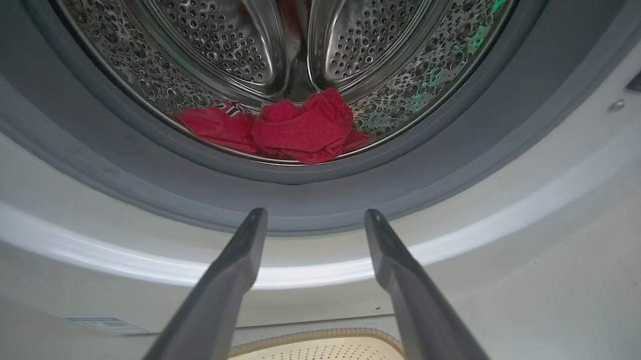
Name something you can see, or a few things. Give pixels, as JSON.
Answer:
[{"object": "clothes", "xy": [295, 128]}, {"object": "steel drum", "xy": [390, 74]}]

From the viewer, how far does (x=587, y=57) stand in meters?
0.111

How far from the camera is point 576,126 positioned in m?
0.148

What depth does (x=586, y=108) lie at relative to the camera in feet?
0.450

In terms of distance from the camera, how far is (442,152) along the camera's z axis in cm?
18.4
